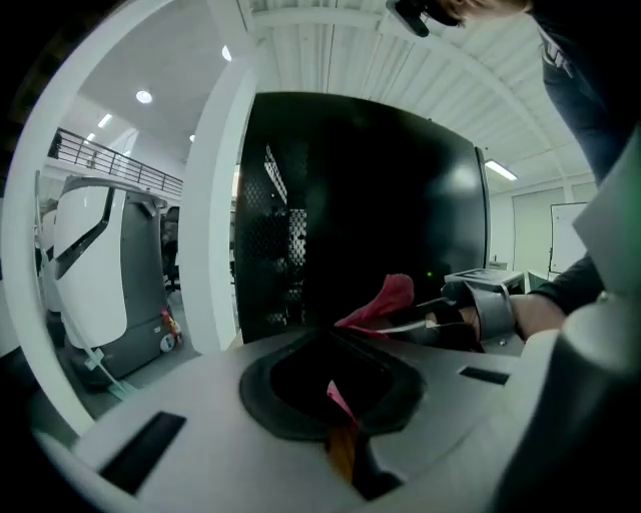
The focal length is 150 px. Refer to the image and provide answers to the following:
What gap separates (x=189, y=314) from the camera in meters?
0.77

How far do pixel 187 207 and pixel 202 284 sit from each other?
47.6 centimetres

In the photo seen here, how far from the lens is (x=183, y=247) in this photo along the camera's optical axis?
0.73 metres

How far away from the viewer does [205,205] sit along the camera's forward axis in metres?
0.72

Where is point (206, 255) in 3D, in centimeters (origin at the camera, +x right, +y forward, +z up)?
(-68.1, 75.0, -1.9)

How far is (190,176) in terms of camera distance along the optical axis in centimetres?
70.3

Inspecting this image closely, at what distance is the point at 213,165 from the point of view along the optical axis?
0.70m

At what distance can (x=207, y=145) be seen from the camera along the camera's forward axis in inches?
27.24

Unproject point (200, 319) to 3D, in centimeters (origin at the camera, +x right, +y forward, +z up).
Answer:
(-80.8, 78.2, -43.7)

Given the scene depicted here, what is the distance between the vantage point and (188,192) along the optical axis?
0.71 metres

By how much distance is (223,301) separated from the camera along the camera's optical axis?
89.7 centimetres

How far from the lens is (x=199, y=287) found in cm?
76.3

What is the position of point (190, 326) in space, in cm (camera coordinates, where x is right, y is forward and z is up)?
(-91.5, 77.6, -50.6)
